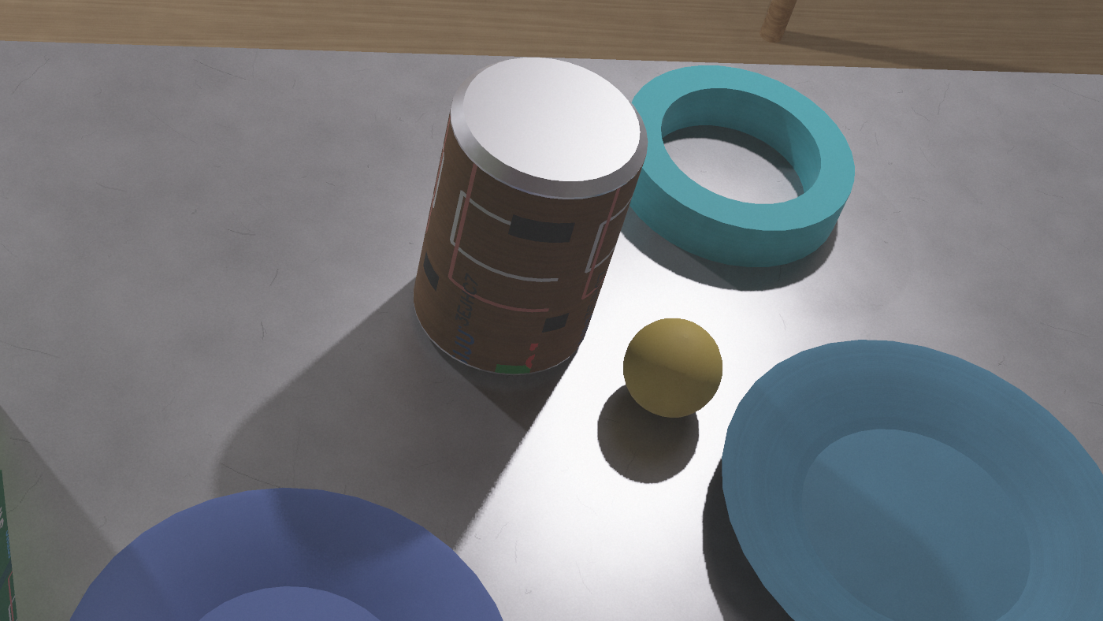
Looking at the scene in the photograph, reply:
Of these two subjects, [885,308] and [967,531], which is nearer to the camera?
[967,531]

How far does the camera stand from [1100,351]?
2.341 feet

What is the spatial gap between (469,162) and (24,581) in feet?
0.688

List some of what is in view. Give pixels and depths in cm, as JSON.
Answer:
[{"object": "ball", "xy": [673, 367], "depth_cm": 60.9}]

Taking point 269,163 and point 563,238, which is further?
point 269,163

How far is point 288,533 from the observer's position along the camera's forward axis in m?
0.553

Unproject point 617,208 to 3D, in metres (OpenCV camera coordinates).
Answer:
(0.024, -0.037, 0.576)

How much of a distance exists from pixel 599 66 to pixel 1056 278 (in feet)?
0.791

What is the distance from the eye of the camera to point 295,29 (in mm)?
1738

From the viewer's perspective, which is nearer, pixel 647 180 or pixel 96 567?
pixel 96 567

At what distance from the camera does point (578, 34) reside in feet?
6.012

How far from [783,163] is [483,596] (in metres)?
0.300

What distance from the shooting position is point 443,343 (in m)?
0.628

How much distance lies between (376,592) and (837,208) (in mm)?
283

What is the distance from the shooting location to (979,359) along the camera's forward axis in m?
0.694

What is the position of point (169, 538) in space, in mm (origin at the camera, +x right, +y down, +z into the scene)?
(-131, 78, 539)

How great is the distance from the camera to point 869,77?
812 mm

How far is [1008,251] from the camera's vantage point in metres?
0.745
